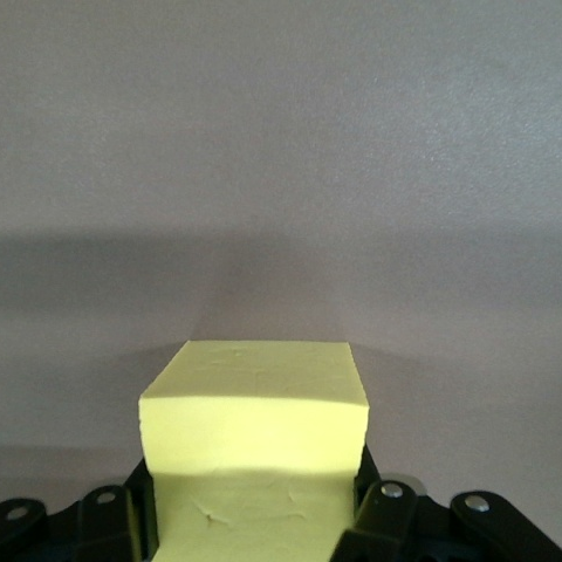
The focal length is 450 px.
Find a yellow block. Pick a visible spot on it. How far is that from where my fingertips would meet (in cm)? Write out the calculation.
Where the fingertips would meet: pixel (260, 447), depth ≈ 16.4 cm
Yellow block: pixel (253, 426), depth ≈ 11.8 cm
Ahead = object depth - fingertip depth = 11.8 - 16.4 = -4.6 cm
Right of the fingertips ≈ 0.1 cm
Down from the fingertips ≈ -2.2 cm
Distance = √(ahead² + right² + down²) = √((-4.6)² + 0.1² + (-2.2)²) = 5.1 cm
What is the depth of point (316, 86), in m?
0.16
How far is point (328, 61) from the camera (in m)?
0.16
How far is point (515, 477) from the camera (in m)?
0.18
